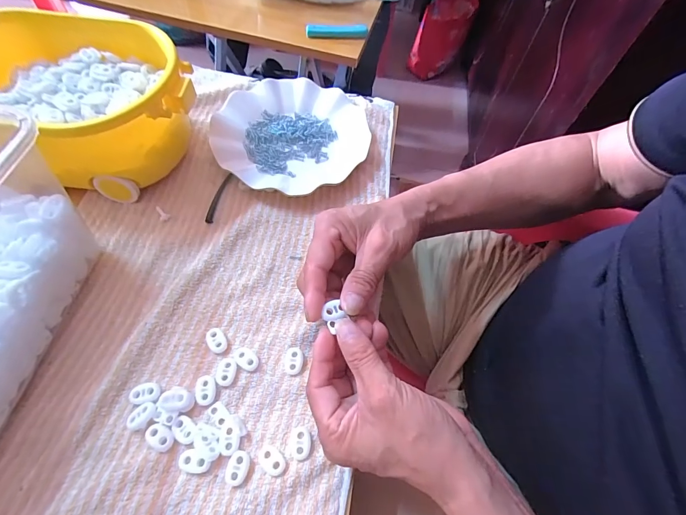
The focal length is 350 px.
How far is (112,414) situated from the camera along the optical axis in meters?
0.271

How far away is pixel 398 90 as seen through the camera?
1.322m

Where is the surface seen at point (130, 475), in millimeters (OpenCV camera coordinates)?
(-154, 158, 251)

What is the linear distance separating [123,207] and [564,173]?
45.4 centimetres

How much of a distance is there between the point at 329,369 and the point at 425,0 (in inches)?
80.51

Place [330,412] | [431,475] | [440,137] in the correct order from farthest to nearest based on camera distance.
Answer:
[440,137] → [330,412] → [431,475]

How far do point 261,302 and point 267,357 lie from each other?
5.2 cm

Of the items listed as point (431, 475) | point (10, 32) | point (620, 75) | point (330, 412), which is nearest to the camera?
point (431, 475)

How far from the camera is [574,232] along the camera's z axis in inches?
17.69

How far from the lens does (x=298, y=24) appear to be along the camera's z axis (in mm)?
592

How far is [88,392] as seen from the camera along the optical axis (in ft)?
0.900

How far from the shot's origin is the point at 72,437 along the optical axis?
0.843ft

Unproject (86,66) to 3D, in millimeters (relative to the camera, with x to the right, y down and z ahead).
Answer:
(-264, -197, 356)

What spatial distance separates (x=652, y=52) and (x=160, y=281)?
1.945 feet

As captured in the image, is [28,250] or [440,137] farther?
[440,137]

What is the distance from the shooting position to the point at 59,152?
29.5 centimetres

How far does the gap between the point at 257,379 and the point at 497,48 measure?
1.318 metres

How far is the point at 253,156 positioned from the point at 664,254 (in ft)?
1.242

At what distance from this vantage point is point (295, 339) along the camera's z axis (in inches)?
12.02

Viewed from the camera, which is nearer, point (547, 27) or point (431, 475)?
point (431, 475)

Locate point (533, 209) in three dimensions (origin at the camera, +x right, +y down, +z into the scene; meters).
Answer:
(0.195, -0.049, 0.354)

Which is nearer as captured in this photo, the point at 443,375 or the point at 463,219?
the point at 463,219

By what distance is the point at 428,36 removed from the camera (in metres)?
1.277
